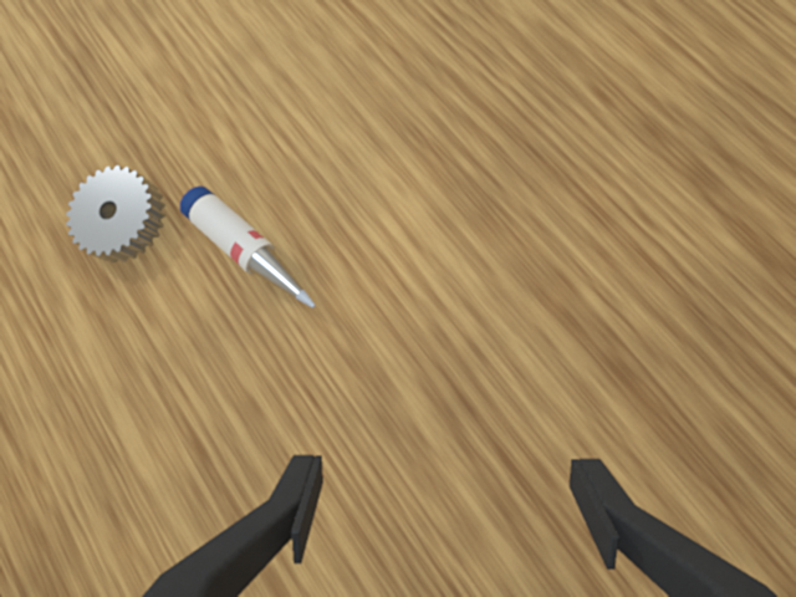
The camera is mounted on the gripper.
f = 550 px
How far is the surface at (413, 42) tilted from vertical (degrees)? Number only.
90

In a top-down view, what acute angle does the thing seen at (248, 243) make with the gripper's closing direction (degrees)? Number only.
41

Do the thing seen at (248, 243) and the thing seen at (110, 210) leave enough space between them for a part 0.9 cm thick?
yep

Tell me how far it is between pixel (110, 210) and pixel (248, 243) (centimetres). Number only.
9.4

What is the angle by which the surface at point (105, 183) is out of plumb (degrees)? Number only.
90

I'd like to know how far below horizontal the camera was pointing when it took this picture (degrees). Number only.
74

